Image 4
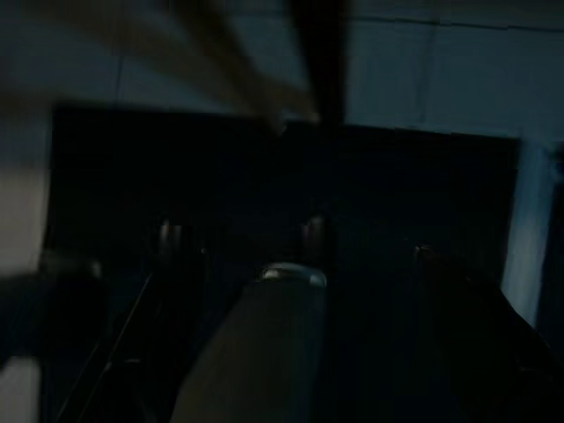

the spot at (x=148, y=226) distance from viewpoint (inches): 27
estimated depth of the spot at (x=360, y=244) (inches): 24
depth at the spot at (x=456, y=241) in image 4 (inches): 24
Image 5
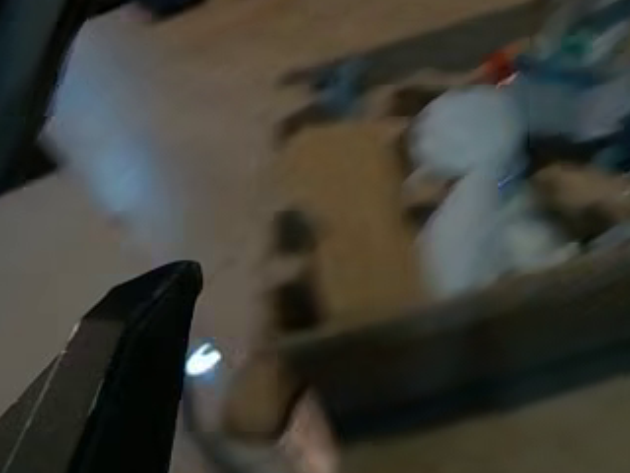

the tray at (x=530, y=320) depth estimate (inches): 10
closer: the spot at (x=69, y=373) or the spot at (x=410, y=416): spot at (x=69, y=373)
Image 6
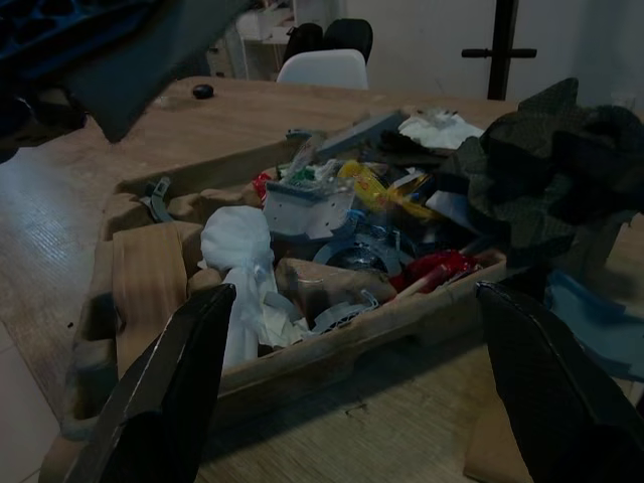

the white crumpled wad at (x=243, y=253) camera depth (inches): 9
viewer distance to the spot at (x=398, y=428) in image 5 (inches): 11
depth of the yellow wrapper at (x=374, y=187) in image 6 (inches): 11
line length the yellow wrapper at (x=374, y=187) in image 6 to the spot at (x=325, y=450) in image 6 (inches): 6
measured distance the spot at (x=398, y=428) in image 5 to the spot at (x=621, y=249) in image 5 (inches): 4
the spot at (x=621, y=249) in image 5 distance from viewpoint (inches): 9
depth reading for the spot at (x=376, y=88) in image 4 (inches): 25
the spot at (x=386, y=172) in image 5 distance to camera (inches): 13
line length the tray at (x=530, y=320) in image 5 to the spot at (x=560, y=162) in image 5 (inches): 4
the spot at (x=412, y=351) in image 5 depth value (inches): 10
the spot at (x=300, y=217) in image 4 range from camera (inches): 25
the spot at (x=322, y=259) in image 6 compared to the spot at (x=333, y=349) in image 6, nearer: spot at (x=333, y=349) in image 6
